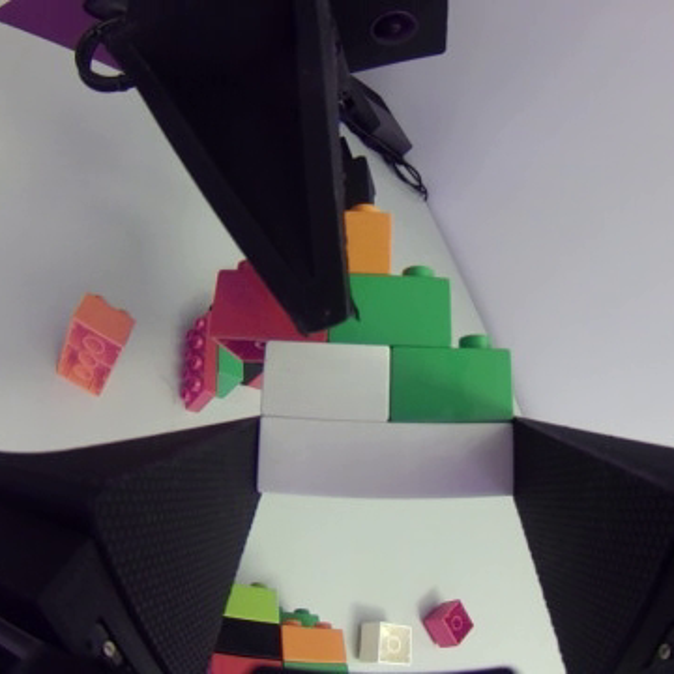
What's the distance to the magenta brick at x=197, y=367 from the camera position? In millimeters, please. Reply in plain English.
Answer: In camera coordinates, the magenta brick at x=197, y=367 has a depth of 252 millimeters.
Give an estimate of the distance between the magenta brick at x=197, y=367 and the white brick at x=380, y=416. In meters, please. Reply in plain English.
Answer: The direct distance between the magenta brick at x=197, y=367 and the white brick at x=380, y=416 works out to 0.188 meters.
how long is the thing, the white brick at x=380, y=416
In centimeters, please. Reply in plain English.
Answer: The longest side of the white brick at x=380, y=416 is approximately 3.4 centimeters.
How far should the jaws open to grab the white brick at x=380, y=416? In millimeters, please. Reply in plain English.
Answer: The width across the white brick at x=380, y=416 works out to 20 millimeters.
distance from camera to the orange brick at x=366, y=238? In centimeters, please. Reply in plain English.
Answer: The distance from the camera to the orange brick at x=366, y=238 is 12.2 centimeters.
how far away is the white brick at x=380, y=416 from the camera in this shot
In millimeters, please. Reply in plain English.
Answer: The z-distance from the camera to the white brick at x=380, y=416 is 109 millimeters.
